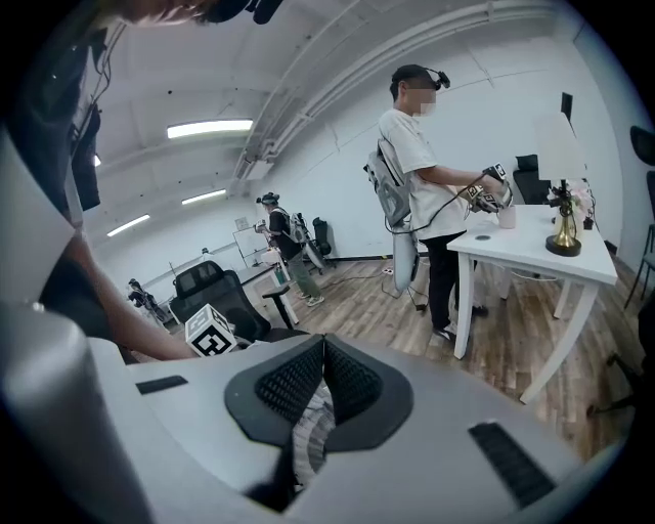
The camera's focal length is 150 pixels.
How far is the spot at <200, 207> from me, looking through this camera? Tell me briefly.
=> Depth: 4.24 m.
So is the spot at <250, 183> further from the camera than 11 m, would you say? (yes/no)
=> no
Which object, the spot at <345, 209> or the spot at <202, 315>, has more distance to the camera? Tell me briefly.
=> The spot at <345, 209> lies farther out.
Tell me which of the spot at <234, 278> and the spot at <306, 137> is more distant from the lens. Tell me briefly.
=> It would be the spot at <306, 137>.
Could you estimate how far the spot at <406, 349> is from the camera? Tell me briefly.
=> Approximately 0.96 m.
